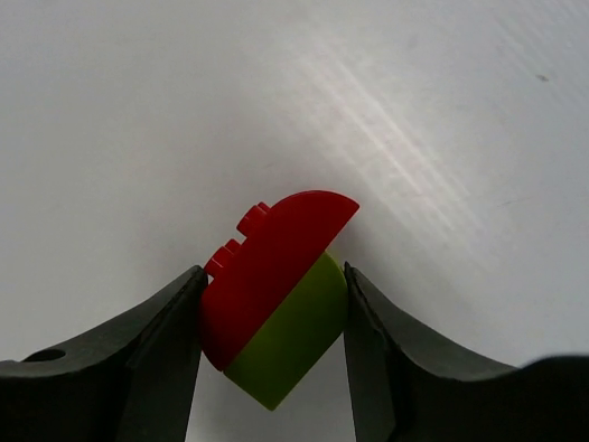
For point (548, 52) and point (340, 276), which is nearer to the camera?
point (340, 276)

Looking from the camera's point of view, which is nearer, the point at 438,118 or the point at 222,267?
the point at 222,267

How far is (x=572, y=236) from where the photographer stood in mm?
172

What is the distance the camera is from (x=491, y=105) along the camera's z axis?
0.563 ft

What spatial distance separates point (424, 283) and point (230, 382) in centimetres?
9.5

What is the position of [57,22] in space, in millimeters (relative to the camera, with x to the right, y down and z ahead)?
(-102, -86, 189)

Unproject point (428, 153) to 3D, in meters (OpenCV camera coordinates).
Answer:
(0.054, -0.027, 0.176)

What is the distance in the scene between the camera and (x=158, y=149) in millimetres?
188

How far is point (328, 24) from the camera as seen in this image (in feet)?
0.577

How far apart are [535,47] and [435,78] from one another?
3.9 cm

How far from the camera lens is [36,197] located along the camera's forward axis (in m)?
0.196

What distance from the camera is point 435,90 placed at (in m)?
0.173

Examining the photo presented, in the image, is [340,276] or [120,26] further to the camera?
[120,26]

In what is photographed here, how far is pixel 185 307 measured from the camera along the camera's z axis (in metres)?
0.114

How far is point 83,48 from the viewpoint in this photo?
0.188m

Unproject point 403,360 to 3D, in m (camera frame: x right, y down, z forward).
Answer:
(0.018, 0.024, 0.074)

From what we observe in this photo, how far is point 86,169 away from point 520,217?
18.3cm

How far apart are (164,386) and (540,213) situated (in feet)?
0.503

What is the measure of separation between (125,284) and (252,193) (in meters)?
0.071

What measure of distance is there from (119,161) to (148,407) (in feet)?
0.433

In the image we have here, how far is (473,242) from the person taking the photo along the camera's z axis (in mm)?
177
